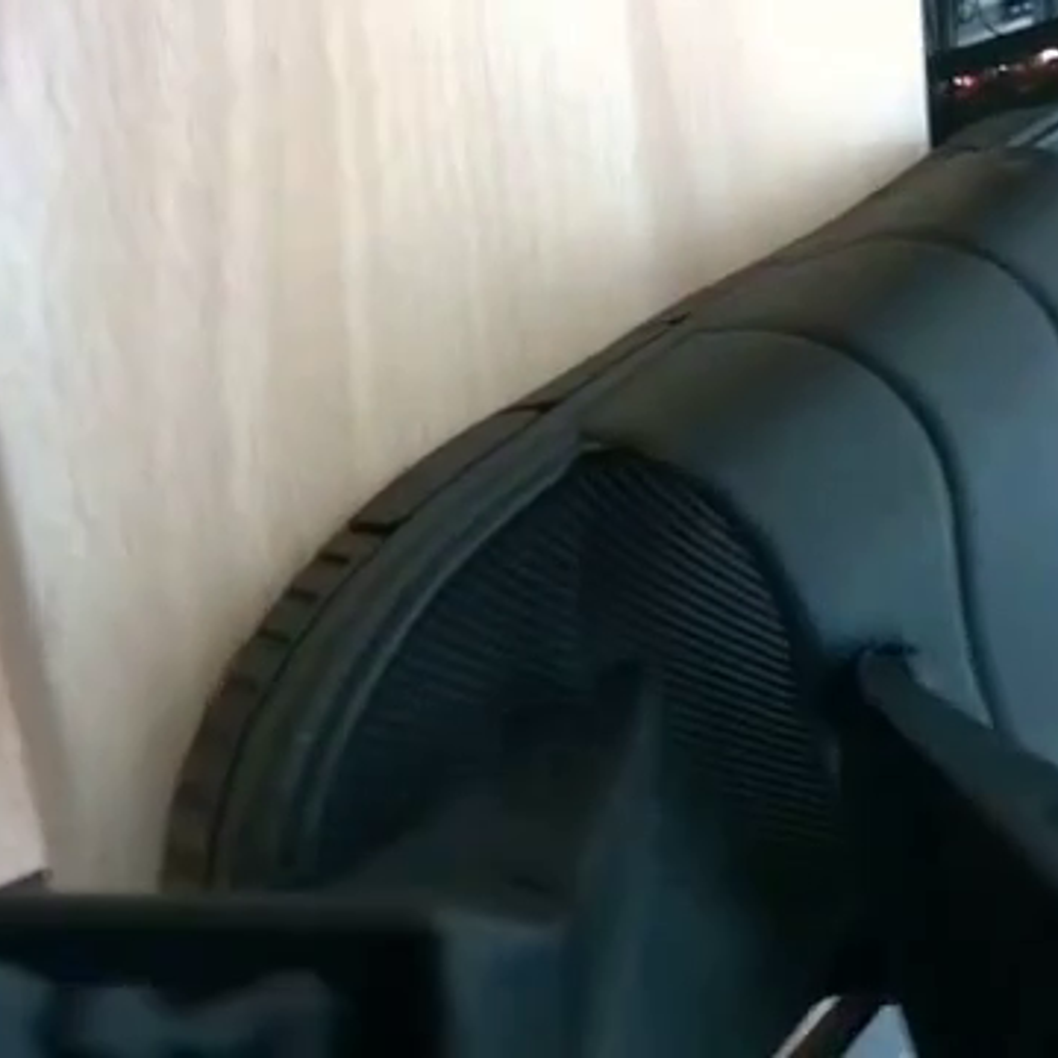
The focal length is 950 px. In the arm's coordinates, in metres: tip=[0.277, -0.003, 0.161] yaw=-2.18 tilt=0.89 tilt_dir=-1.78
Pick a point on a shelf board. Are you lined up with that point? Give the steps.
Shelf board: at (292, 295)
Going straight down, the gripper lands at: (739, 694)
Offset right in the image ≈ -0.037 m
Offset up in the image ≈ 0.045 m
Image right, in the arm's axes = (cos(yaw), sin(yaw)) = (cos(-2.18), sin(-2.18)) = (-0.572, -0.820)
Image up, in the arm's axes = (-sin(yaw), cos(yaw)) = (0.820, -0.572)
Move = offset right × image right + offset up × image up = -0.037 × (-0.572, -0.820) + 0.045 × (0.820, -0.572) = (0.058, 0.005) m
Goal = tip + move = (0.277, -0.003) + (0.058, 0.005) = (0.335, 0.002) m
Length of the move = √(0.058² + 0.005²) = 0.058 m
Lined up (within 0.02 m)? 0.058 ≥ 0.02, so no
